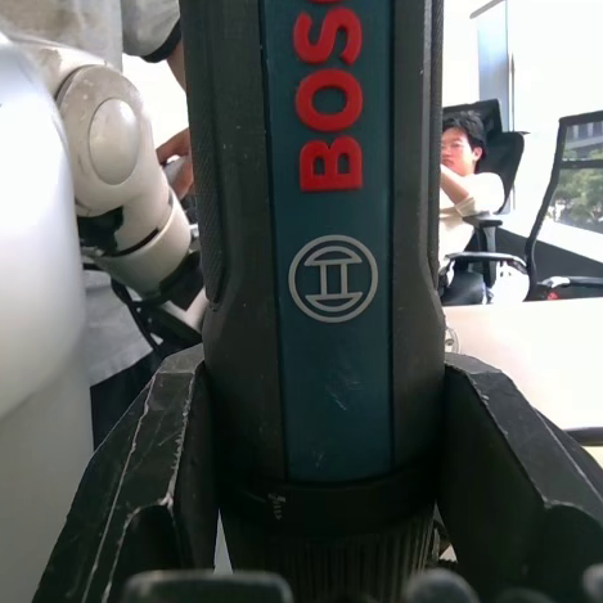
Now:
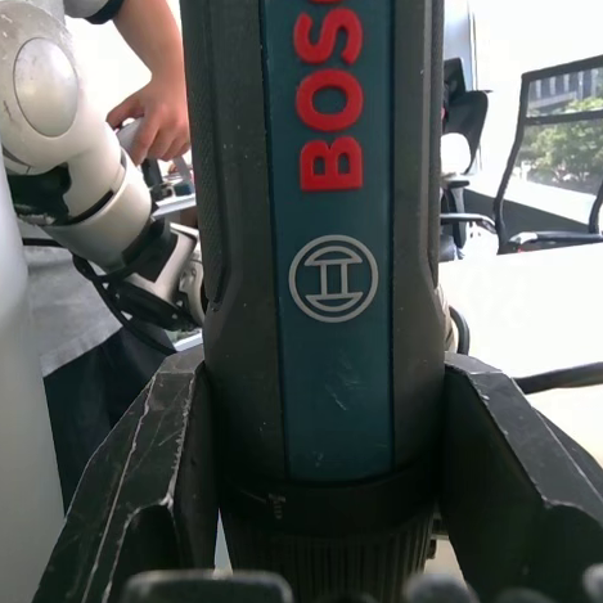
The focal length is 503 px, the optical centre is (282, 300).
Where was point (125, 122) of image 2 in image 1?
[170, 159]
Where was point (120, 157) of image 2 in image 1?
[168, 198]
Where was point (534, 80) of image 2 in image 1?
[571, 124]
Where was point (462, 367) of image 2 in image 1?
on the gripper
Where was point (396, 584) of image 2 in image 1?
on the gripper
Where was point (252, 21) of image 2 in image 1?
on the gripper
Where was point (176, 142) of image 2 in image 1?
hidden
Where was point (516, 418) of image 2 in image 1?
on the gripper
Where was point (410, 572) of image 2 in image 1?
on the gripper
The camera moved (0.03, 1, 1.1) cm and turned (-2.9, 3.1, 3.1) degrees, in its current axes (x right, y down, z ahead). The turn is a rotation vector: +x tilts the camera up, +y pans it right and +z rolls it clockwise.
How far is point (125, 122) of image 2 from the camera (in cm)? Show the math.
Same point in image 1: (170, 159)
Lens distortion: small
With the camera's turn undone = (170, 159) rotated by (2.9, -3.1, -3.1) degrees = (131, 136)
Disparity in y = 136 − 122 = 14 px
Pixels from centre = 136 − 300 = -164 px
Depth = (focal length × move down − pixels from centre × move ahead) / disparity = (503 × 1 − (-164) × 1.1) / 14 = (503 − (-180.4)) / 14 = 683.4 / 14 = 48.8 cm
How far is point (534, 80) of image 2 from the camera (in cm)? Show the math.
Same point in image 1: (571, 124)
Lens distortion: small
With the camera's turn undone = (571, 124) rotated by (2.9, -3.1, -3.1) degrees = (531, 86)
Disparity in y = 86 − 80 = 6 px, too small to triangulate
Depth ≈ 121.3 cm
